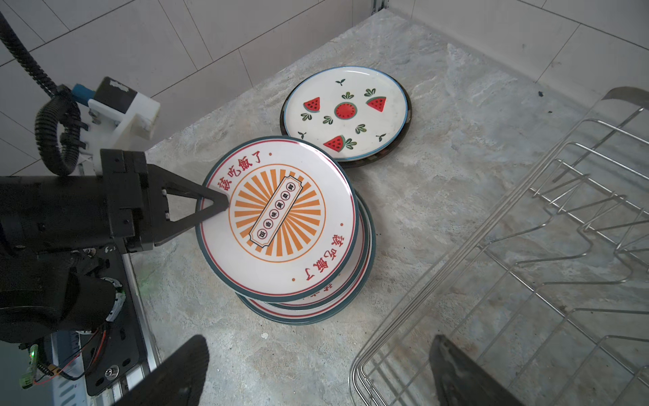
Operator: is the rack seen at [537, 296] sitting to the right of the fingers?
Robot: Yes
Operator: Is the plate seen at [278, 244] located at a straight-line distance greater than 8 centimeters from the gripper's fingertips?
Robot: Yes
Operator: Would a 20 centimeters forward shift leave the gripper's fingertips beyond the rack seen at [537, 296]?
Robot: Yes
